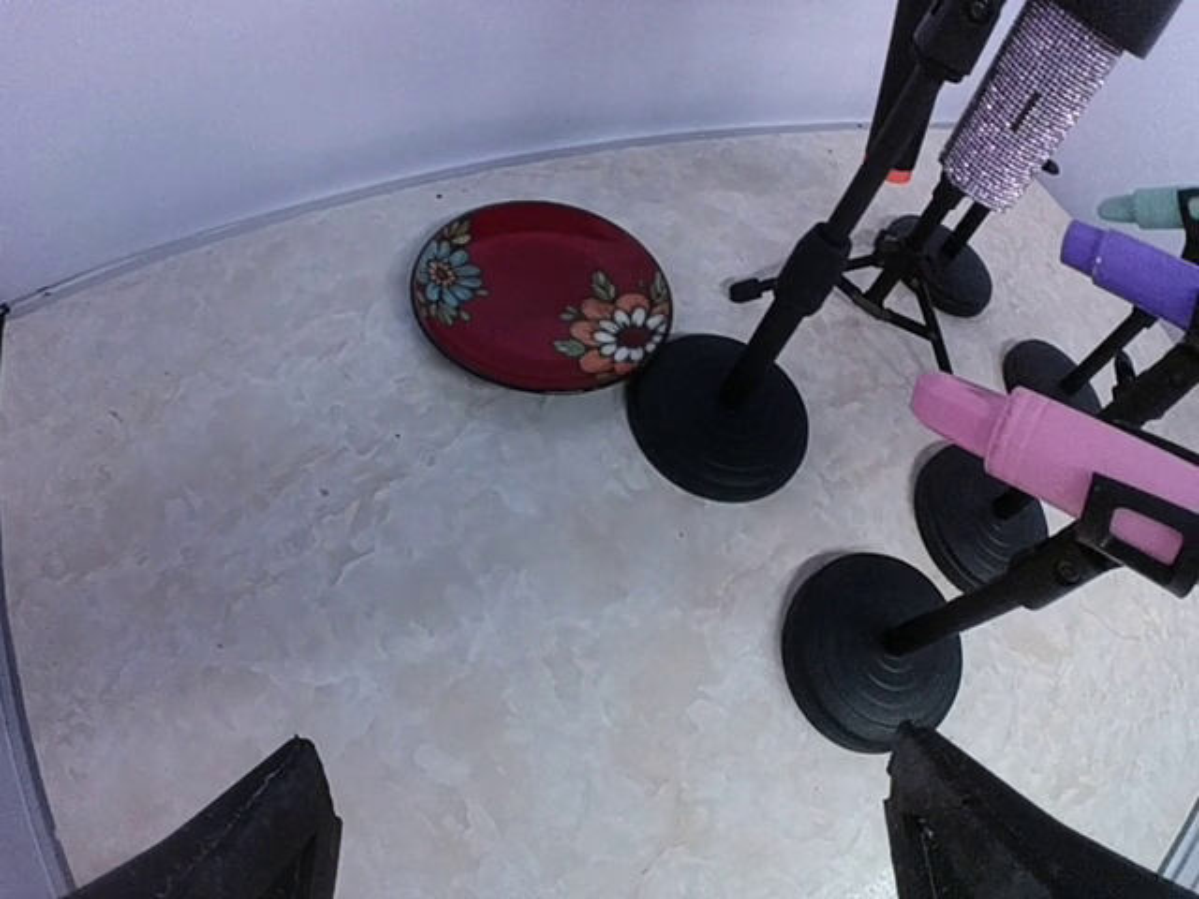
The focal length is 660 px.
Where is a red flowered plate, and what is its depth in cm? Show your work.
Pixel: (538, 298)
Endpoints: (413, 297), (669, 297)
Size in pixels = 669 - 413 = 256 px
Physical size ≈ 15.7 cm
Depth = focal length × physical size / size in pixels = 660 × 15.7 / 256 = 40.5 cm
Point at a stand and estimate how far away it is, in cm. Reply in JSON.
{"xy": [872, 645], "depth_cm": 31.4}
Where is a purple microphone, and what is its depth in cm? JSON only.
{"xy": [1121, 263], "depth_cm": 23.1}
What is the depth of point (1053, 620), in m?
0.366
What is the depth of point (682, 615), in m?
0.324
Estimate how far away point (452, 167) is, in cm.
47.9
